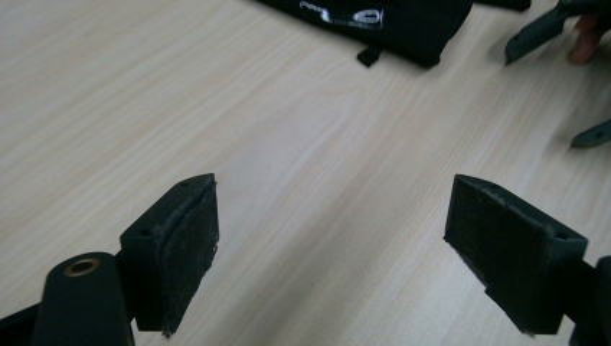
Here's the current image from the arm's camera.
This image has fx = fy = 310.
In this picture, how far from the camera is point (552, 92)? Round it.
0.24 m or so.
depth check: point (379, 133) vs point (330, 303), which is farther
Point (379, 133) is deeper.
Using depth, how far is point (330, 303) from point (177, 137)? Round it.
They're about 0.14 m apart.
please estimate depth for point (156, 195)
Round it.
Its depth is about 0.19 m.
